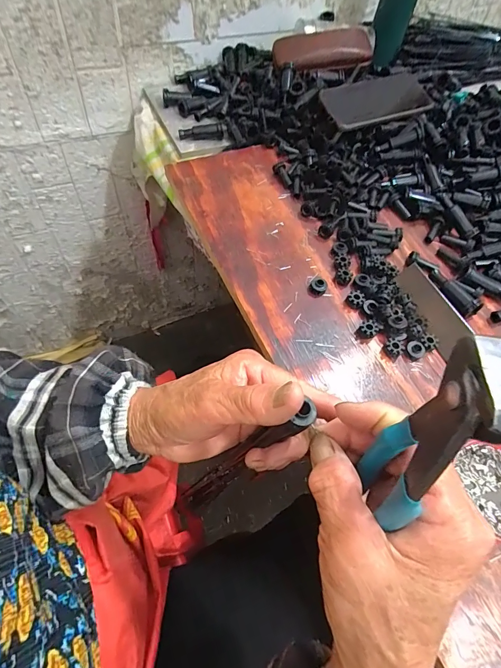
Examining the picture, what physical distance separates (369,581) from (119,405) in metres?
0.179

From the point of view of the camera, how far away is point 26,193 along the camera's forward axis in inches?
27.62

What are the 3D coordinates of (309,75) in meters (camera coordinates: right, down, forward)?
(0.089, -0.389, 0.547)

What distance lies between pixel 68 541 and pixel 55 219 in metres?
0.685

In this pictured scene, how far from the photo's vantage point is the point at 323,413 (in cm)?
22.3

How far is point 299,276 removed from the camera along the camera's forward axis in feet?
1.397

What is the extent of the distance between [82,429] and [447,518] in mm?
212

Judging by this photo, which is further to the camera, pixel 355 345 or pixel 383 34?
pixel 383 34

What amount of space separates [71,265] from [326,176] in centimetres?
68.0

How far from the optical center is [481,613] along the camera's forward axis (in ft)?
0.892

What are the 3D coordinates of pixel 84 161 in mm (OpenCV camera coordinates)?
(-319, -332, 702)

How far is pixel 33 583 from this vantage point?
0.711 ft

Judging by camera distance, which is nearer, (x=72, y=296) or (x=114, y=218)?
(x=114, y=218)

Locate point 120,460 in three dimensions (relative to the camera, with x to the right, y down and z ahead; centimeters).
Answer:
(-9.2, 8.9, 25.6)

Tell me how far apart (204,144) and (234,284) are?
0.926ft

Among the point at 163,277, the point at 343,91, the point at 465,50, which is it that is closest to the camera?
the point at 343,91

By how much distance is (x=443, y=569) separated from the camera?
0.146 metres

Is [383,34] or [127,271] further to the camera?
[127,271]

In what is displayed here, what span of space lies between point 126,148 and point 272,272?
48.3cm

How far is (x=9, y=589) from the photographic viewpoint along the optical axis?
194mm

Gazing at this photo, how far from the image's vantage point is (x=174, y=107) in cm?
60.5

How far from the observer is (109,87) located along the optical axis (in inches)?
24.34

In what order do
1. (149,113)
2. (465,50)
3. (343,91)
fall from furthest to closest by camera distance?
(465,50) → (149,113) → (343,91)
